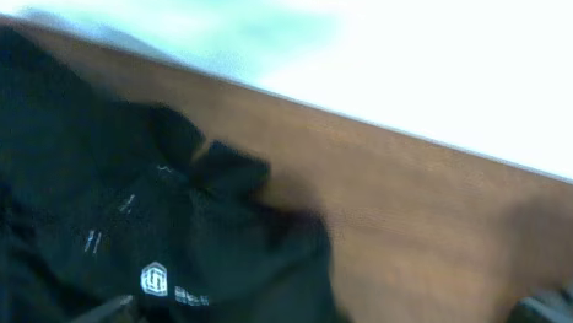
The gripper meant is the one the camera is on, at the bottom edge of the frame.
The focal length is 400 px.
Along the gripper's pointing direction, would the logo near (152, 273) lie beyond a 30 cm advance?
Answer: No
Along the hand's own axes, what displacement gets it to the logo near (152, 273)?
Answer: 13.9 cm left, 13.7 cm down, 18.5 cm forward
